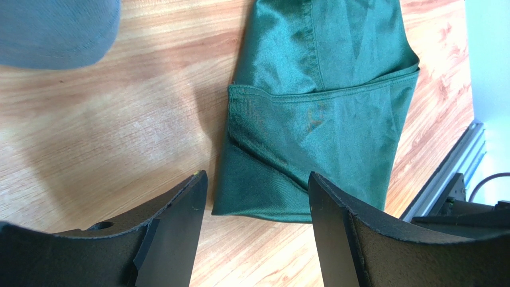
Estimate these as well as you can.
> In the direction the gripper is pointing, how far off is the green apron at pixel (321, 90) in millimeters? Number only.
112
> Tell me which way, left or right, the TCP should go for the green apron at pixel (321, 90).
right
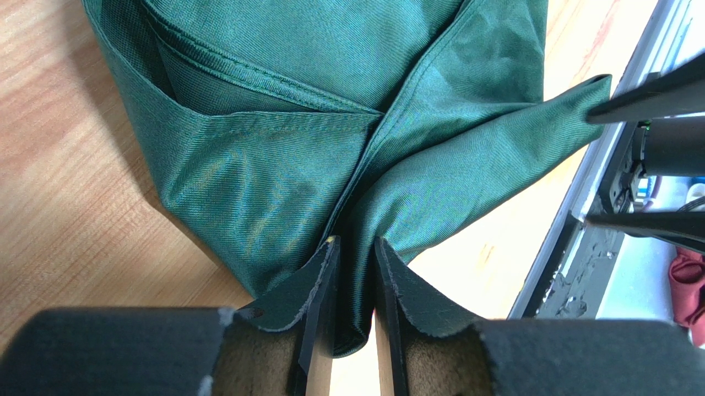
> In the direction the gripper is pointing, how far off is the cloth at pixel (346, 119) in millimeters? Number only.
43
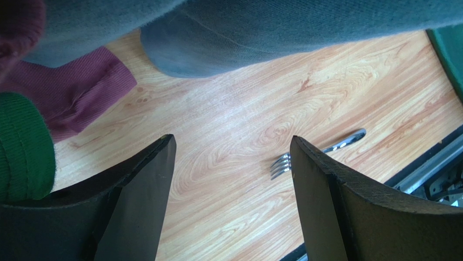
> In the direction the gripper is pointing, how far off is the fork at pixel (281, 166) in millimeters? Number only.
89
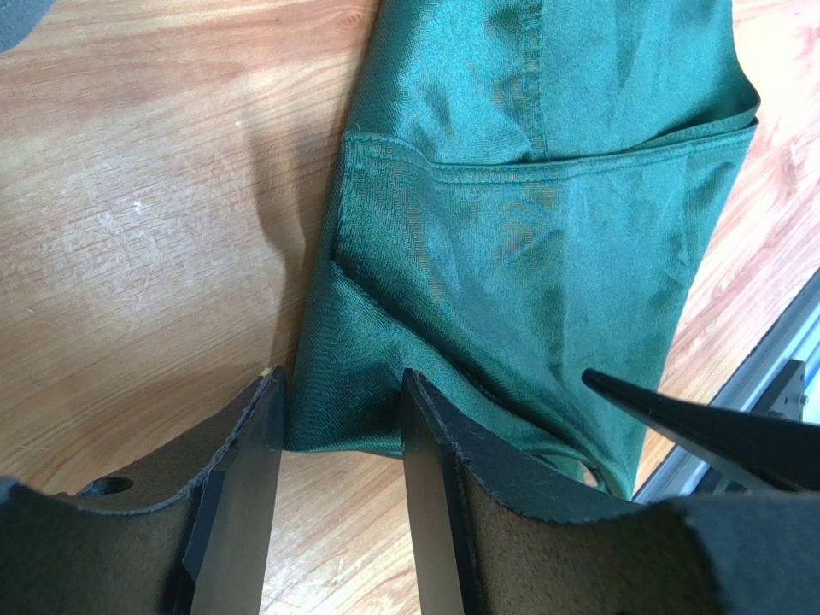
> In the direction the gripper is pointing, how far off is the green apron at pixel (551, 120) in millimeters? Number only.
114
